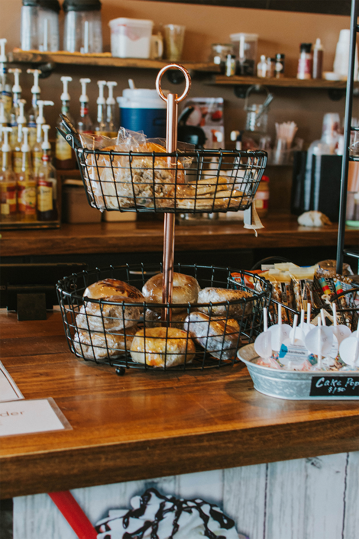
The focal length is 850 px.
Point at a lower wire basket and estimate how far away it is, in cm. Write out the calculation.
Pixel: (148, 325)
Endpoints: (63, 320), (261, 316)
Size in the image = sqrt((261 - 63)^2 + (320 - 316)^2) = 198 px
True size ≈ 30.7 cm
Distance = focal length * true size / size in the image = 850 * 30.7 / 198 = 131.8 cm
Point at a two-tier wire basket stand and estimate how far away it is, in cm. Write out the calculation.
Pixel: (167, 197)
Endpoints: (147, 367), (186, 70)
Size in the image = sqrt((186 - 147)^2 + (367 - 70)^2) = 300 px
True size ≈ 45.8 cm
Distance = focal length * true size / size in the image = 850 * 45.8 / 300 = 129.8 cm
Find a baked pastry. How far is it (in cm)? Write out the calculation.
Pixel: (136, 179)
Endpoints: (97, 180), (183, 177)
Size in the image = sqrt((183 - 97)^2 + (180 - 177)^2) = 86 px
True size ≈ 12.8 cm
Distance = focal length * true size / size in the image = 850 * 12.8 / 86 = 126.5 cm
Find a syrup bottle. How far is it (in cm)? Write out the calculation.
Pixel: (47, 182)
Endpoints: (46, 124), (47, 220)
Size in the image = sqrt((47 - 46)^2 + (220 - 124)^2) = 96 px
True size ≈ 30.9 cm
Distance = focal length * true size / size in the image = 850 * 30.9 / 96 = 273.6 cm
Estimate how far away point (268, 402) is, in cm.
119.8
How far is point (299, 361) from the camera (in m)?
1.226
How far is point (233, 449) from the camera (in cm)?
112.7
